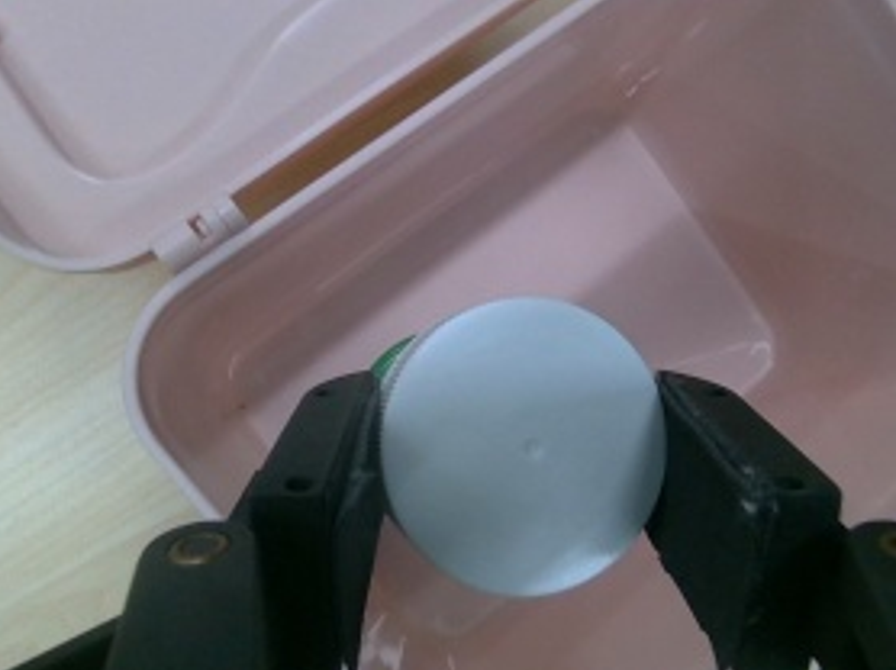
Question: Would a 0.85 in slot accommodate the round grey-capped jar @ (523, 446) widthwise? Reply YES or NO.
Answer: NO

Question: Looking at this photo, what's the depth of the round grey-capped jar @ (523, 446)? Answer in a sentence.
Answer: Measured from the camera, the round grey-capped jar @ (523, 446) is 3.7 in away.

